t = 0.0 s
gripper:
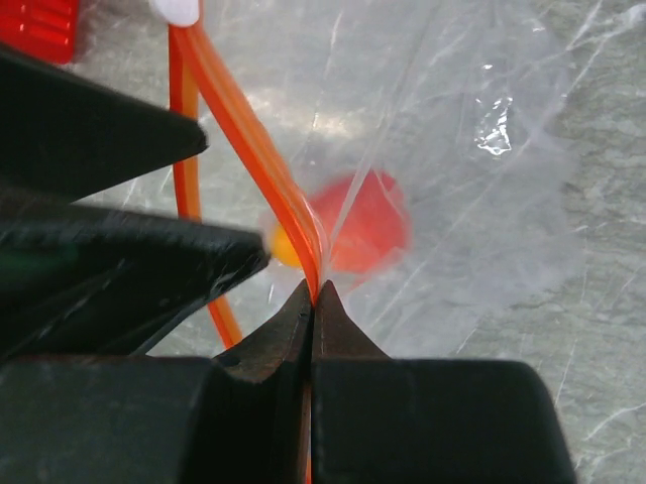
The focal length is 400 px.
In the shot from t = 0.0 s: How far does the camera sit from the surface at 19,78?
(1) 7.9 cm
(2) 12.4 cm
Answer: 2
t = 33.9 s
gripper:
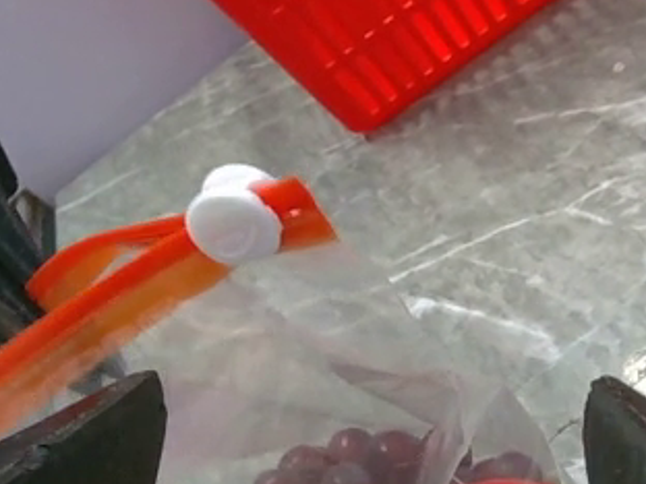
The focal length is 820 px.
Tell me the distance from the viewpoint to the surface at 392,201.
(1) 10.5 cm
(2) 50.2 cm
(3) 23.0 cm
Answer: 2
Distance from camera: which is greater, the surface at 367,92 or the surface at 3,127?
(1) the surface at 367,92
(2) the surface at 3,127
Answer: 2
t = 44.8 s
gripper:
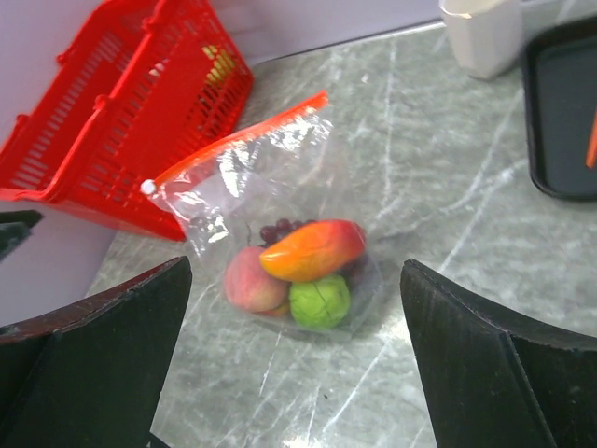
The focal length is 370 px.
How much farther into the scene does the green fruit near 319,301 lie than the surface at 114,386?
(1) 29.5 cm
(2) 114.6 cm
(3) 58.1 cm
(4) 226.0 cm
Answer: 1
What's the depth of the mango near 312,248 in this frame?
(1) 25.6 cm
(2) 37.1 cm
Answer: 2
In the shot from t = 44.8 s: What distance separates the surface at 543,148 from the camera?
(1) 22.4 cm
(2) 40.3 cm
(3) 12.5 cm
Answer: 2
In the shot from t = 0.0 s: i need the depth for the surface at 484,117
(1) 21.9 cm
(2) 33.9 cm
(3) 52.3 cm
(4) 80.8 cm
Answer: 2
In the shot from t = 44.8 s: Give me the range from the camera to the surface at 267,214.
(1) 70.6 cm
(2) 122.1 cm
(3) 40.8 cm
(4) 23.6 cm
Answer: 3
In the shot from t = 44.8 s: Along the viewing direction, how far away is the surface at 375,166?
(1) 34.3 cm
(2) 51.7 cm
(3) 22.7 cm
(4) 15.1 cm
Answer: 2
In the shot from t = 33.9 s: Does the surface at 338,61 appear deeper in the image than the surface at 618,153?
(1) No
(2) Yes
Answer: 2
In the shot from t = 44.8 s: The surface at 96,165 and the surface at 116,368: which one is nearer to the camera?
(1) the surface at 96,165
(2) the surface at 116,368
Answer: 2
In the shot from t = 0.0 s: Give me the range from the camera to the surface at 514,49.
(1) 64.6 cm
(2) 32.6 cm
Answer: 2
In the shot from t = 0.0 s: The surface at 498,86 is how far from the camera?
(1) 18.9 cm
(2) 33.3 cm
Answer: 2
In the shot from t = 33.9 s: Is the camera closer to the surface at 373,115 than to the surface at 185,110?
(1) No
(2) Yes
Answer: 2
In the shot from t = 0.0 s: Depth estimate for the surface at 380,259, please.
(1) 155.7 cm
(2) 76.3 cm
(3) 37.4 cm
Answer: 3
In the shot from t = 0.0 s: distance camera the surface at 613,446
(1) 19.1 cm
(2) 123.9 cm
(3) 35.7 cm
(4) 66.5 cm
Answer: 3
